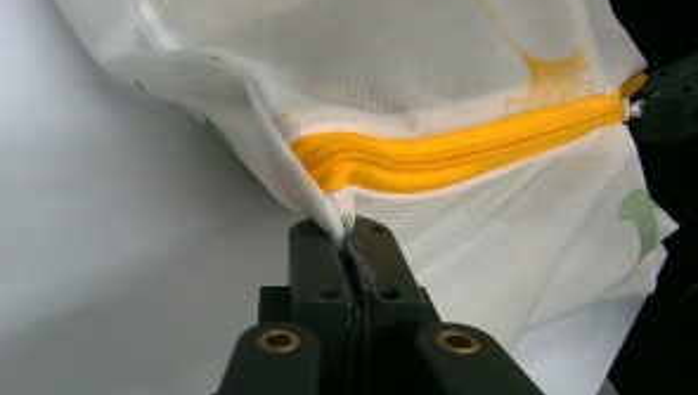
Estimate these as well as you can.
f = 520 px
1. Estimate the true distance between point (332, 237) and point (176, 107). Answer in millimetres.
95 millimetres
2. Estimate the true distance between point (367, 237) and point (282, 112). Answer in millimetres.
30 millimetres
3. Estimate the true distance between point (330, 296) and point (240, 240). Answer in millimetres.
82 millimetres
4. Would you say point (367, 237) is behind point (176, 107), depth-wise, from the camera's view? Answer yes or no.
No
5. So how far away from us is point (330, 296) in this picture, in millimetres?
82 millimetres
